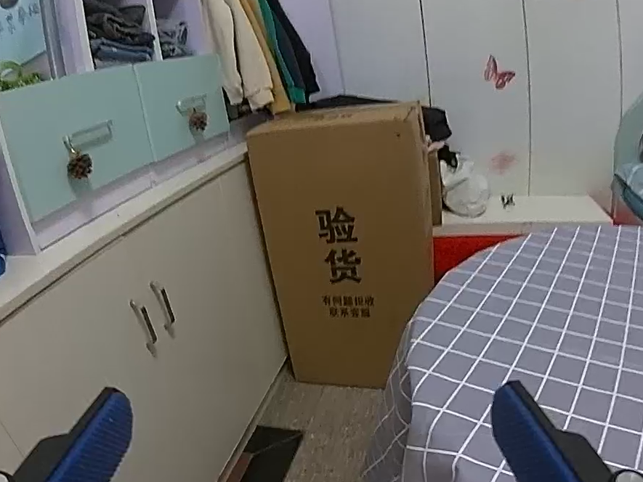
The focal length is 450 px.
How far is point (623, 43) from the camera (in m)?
1.253
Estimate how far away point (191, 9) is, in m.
1.139
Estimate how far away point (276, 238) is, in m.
1.256
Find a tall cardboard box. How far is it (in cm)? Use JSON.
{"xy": [340, 179], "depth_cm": 112.3}
